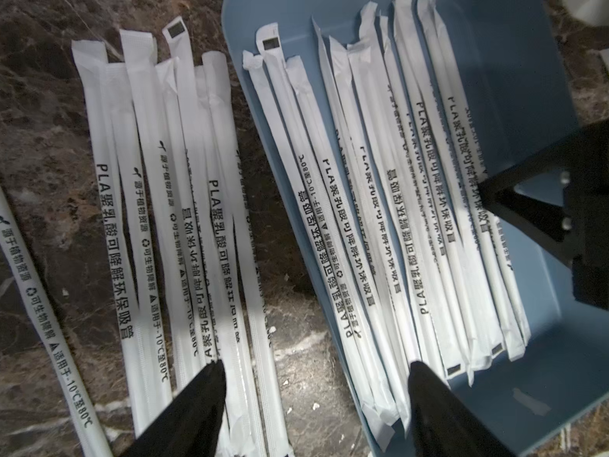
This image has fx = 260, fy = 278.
Question: What depth would a depth sensor at the camera report for the storage box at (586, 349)?
Answer: Close to 17.8 centimetres.

Question: Which way must you shift to be aligned with the storage box: left or right?
Answer: Confirmed: right.

